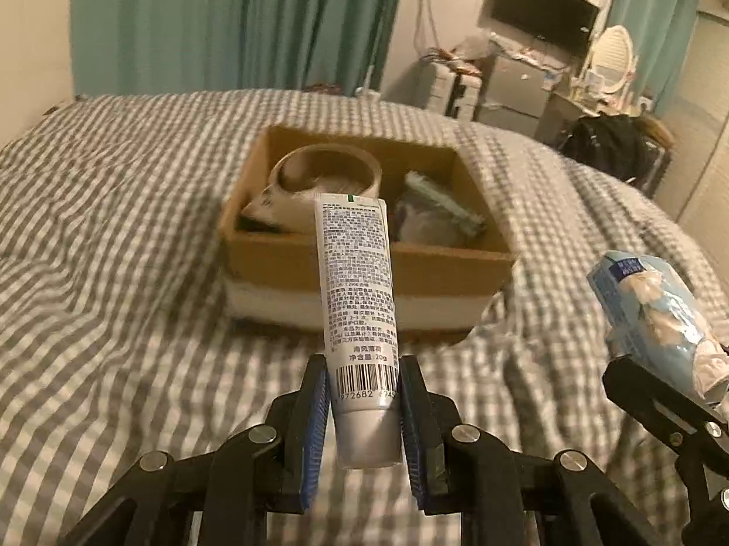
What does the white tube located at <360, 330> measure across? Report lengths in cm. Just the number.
2.3

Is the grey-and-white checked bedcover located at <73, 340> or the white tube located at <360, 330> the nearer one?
white tube

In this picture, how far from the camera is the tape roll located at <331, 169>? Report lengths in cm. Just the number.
28.4

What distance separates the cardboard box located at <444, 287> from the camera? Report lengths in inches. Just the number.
10.5

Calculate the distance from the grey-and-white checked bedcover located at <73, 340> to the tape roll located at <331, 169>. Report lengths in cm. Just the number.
25.7

